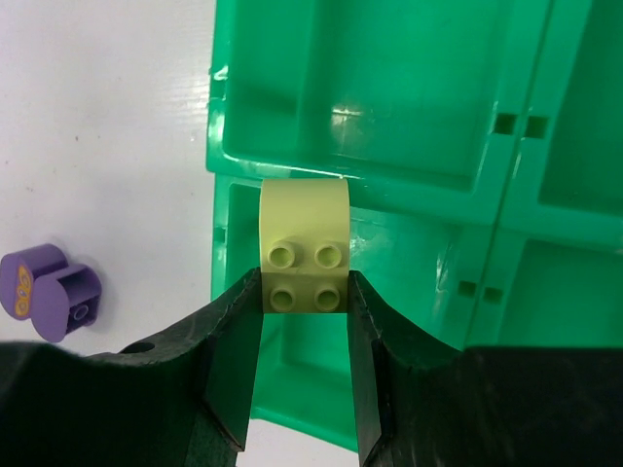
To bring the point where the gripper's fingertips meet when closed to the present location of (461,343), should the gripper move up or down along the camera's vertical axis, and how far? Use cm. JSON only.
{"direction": "down", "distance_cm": 2.7}

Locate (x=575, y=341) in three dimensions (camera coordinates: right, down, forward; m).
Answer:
(0.144, 0.062, 0.212)

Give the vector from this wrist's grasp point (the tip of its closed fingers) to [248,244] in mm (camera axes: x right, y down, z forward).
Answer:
(-31, -12, 45)

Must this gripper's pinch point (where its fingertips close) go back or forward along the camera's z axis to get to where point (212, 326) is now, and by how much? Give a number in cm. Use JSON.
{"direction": "back", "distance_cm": 6.0}

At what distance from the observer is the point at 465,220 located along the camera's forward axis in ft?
0.44

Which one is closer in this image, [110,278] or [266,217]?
[266,217]

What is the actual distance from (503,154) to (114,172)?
0.27m

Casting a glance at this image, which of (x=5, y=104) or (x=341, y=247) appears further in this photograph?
(x=5, y=104)

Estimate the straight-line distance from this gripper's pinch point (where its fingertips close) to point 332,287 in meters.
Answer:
0.01

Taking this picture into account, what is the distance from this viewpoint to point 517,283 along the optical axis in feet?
0.70

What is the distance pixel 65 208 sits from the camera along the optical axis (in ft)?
1.03

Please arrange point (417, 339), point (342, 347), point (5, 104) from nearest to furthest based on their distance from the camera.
point (417, 339)
point (342, 347)
point (5, 104)

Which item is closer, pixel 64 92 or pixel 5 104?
pixel 64 92

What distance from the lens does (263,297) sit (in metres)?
0.14

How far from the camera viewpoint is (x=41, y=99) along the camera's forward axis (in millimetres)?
294

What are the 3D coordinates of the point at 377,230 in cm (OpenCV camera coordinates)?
(3.5, -0.1, 23.0)

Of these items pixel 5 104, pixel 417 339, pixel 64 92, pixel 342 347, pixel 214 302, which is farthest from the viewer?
pixel 5 104

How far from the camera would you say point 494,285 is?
0.14 metres

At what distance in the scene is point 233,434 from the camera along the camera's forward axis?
9.4 centimetres

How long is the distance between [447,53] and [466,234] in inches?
4.28

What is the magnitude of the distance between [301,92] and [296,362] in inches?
7.13

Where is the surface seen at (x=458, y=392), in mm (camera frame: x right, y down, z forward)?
(13, 16, 37)

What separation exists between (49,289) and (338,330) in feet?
0.76

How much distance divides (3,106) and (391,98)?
315mm

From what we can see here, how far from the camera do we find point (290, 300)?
14.4cm

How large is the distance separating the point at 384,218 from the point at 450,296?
8.3 centimetres

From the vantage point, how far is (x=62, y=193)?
0.31 meters
